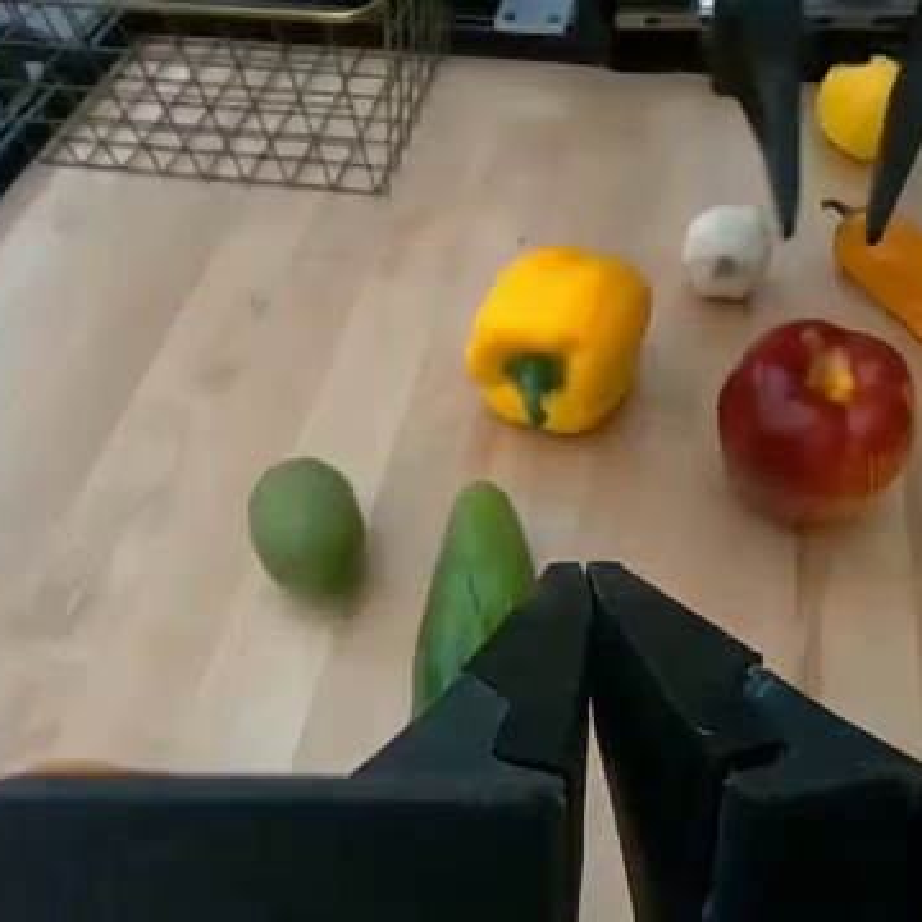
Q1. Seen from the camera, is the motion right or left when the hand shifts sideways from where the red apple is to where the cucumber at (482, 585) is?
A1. left

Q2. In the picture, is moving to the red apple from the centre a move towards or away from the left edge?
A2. away from

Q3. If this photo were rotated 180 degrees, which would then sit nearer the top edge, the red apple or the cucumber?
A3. the cucumber

